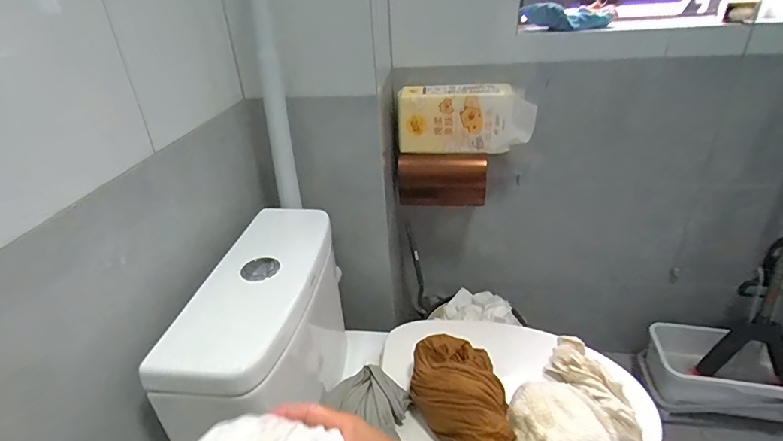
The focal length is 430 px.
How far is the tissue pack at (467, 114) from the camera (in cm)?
97.0
